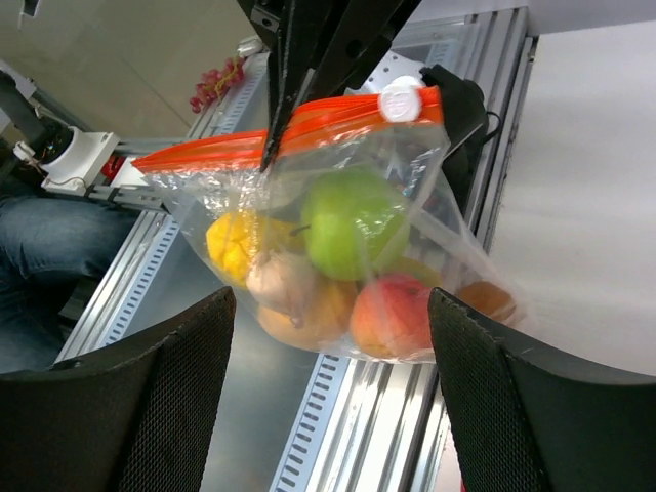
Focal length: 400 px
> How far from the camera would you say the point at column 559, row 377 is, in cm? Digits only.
6.8
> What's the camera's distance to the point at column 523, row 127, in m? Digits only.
0.505
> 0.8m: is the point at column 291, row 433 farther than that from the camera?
no
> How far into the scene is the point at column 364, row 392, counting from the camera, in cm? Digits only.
43.0
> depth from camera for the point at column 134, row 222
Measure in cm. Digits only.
76.8
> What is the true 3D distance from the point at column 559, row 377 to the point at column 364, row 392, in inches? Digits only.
15.2
